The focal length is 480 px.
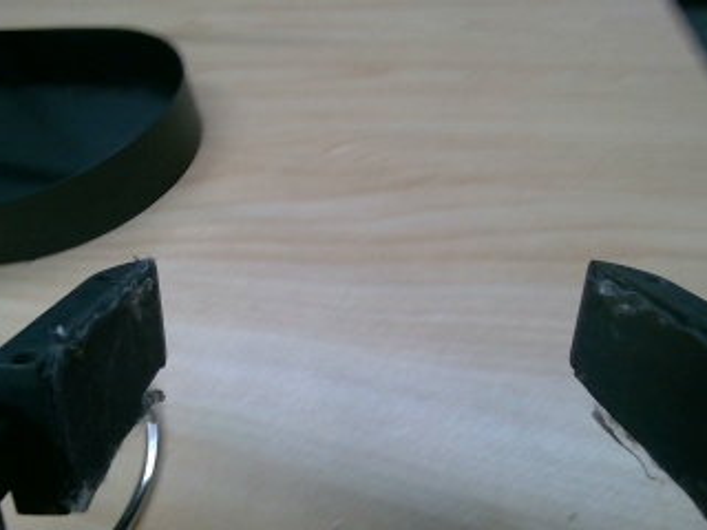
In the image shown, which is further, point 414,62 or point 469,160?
point 414,62

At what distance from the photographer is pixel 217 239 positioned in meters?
0.192

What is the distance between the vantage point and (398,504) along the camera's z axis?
12.5 cm

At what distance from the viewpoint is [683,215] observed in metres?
0.187

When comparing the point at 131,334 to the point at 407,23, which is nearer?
the point at 131,334

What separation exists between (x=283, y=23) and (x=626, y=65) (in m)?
0.214

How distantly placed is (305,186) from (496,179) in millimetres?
81

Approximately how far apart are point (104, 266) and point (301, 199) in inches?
3.31

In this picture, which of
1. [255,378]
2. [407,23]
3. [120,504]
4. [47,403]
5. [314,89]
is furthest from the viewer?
[407,23]

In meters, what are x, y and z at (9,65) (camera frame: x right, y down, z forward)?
(-0.212, -0.123, 0.282)

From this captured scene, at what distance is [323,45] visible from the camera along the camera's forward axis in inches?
11.88

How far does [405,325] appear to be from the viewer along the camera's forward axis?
0.160 m

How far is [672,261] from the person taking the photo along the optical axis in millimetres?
173

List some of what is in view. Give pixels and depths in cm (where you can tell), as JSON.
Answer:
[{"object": "ring", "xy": [149, 469]}, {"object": "tray wall", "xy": [80, 208], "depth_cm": 18.3}]

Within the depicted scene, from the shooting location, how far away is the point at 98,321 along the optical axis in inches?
2.73

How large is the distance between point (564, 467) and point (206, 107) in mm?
236

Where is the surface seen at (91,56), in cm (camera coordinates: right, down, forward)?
(-15.7, -12.5, 27.8)

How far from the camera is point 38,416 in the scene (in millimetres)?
59
